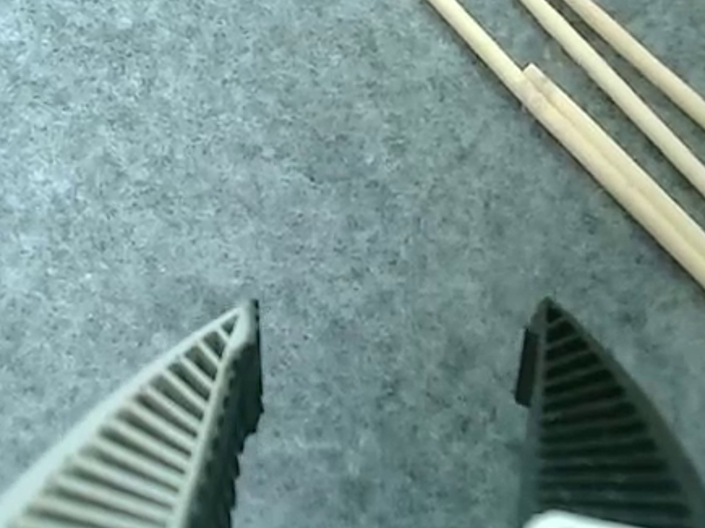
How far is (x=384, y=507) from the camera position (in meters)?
0.176

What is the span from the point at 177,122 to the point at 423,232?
0.231 ft

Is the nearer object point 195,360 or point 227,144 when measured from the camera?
point 195,360

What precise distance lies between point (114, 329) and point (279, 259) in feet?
0.141

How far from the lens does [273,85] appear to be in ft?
0.635

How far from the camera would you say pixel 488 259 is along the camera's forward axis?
0.192 m

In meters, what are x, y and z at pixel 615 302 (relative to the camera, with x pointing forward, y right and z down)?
(0.194, 0.069, 0.010)

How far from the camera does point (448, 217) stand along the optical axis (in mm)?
192

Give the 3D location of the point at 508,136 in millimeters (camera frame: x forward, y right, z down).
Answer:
(199, 42, -35)

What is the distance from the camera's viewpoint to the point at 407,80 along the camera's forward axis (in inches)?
7.79

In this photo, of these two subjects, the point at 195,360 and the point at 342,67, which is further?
the point at 342,67

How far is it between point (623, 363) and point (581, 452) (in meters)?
0.104

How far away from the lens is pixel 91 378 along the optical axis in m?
0.174

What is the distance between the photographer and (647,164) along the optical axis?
0.203 metres

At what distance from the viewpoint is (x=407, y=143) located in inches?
7.67

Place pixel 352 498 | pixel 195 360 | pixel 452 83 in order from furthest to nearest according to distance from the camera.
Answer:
1. pixel 452 83
2. pixel 352 498
3. pixel 195 360

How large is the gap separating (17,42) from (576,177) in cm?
15.2

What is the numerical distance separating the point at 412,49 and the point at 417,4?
0.56 inches

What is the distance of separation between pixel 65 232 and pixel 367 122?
0.268 feet

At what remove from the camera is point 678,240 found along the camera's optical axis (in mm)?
194

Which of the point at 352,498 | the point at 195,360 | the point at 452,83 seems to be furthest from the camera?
the point at 452,83

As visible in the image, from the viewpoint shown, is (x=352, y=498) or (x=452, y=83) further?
(x=452, y=83)

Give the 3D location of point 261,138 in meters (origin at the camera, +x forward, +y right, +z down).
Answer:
(0.190, -0.024, -0.033)
